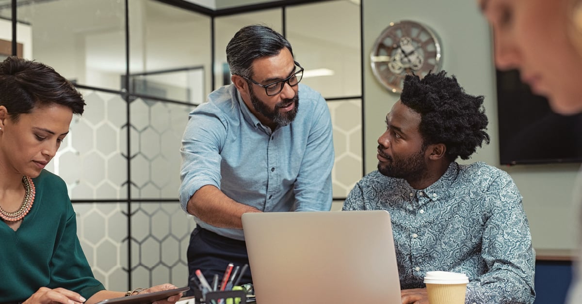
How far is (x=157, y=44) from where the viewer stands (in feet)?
14.5

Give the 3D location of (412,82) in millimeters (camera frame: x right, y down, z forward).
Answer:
(371, -215, 1904)

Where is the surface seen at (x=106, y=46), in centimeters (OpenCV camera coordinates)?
(-118, -68, 399)

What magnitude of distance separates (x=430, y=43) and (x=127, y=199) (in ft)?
7.34

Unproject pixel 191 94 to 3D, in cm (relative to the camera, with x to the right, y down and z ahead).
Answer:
(-75, -43, 465)

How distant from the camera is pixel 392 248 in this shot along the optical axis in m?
1.26

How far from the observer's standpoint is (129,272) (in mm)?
4066

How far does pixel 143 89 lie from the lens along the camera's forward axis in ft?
13.9

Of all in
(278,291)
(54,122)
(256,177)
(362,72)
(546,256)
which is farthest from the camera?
(362,72)

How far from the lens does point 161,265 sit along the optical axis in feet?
14.2

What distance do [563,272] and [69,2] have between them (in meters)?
3.13

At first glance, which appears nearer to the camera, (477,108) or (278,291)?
(278,291)

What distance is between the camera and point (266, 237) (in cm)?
136

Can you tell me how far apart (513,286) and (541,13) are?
56.5 inches

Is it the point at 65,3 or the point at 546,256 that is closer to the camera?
the point at 546,256

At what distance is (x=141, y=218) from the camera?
4.19 metres

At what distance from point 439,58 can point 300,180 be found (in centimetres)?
223

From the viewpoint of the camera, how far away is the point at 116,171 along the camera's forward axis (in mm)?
4020

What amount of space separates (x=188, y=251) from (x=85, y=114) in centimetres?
189

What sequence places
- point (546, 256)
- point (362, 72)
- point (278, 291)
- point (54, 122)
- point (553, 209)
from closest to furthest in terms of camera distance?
point (278, 291)
point (54, 122)
point (546, 256)
point (553, 209)
point (362, 72)

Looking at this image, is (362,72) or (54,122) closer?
(54,122)

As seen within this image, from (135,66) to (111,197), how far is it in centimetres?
91

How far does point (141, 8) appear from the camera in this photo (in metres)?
4.26
